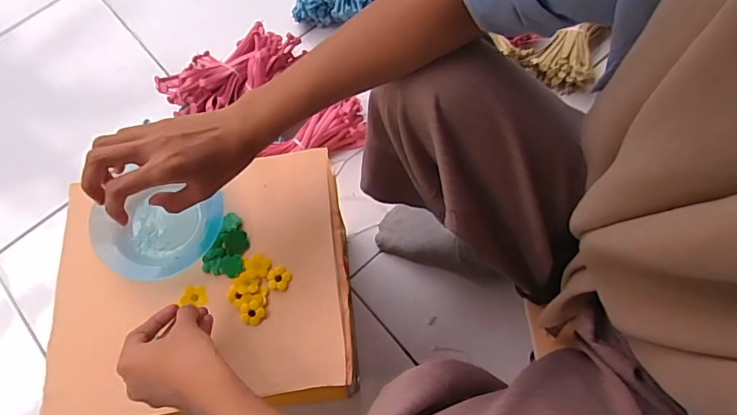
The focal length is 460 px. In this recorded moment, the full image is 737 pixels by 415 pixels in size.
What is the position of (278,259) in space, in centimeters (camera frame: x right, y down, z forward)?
(-8.9, 5.1, 45.3)

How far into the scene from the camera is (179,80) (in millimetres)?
670

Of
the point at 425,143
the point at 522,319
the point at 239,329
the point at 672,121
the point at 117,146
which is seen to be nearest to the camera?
the point at 672,121

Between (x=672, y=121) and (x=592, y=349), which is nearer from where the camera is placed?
(x=672, y=121)

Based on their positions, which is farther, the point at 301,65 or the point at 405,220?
the point at 405,220

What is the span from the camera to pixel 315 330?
0.432 m

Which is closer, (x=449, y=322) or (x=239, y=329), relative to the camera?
(x=239, y=329)

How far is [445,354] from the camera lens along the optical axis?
649 millimetres

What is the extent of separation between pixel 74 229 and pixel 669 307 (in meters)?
0.513

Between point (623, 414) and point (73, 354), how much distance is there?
1.591 feet

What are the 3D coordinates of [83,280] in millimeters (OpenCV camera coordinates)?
(-286, 73, 462)

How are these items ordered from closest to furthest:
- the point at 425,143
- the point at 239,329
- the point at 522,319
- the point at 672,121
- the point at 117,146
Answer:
the point at 672,121
the point at 117,146
the point at 425,143
the point at 239,329
the point at 522,319

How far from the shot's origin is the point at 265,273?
17.64 inches

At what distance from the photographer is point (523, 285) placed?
1.641 feet

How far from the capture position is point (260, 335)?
17.05 inches

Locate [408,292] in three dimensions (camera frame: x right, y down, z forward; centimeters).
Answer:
(5.9, 12.4, 67.4)

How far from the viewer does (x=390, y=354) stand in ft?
2.102

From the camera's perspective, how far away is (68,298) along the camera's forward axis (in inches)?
17.94

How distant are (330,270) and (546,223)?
205mm

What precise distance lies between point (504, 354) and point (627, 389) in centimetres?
27.5

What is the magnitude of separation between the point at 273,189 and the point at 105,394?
0.806ft

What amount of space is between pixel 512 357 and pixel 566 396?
0.907 ft

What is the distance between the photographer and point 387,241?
0.695m
